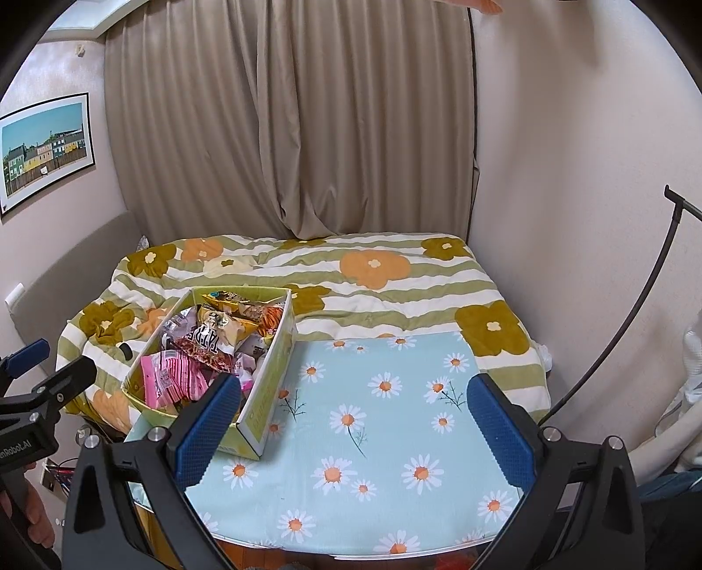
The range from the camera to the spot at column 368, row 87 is 1033 mm.
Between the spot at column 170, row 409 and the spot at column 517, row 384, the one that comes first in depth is the spot at column 170, row 409.
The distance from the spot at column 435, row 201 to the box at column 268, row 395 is 1413 mm.
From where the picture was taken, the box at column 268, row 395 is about 397 mm away.
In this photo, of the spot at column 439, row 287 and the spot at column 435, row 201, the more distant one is the spot at column 435, row 201.
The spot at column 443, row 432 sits 386 mm from the camera.
